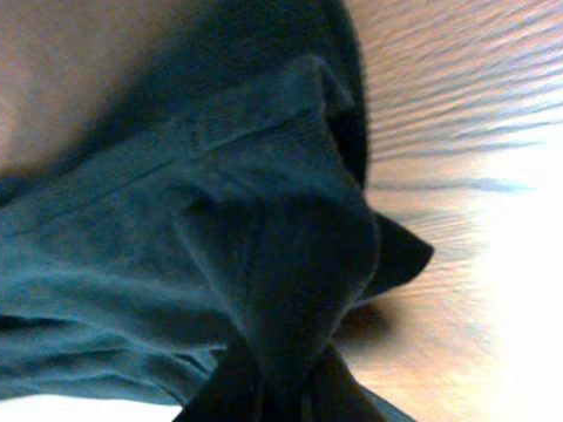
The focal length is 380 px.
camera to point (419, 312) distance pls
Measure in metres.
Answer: 0.133
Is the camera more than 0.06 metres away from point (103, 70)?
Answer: Yes.
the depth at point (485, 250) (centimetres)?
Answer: 11.5
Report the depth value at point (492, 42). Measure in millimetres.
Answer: 91
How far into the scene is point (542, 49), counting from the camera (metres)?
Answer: 0.089
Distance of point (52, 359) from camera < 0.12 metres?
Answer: No.
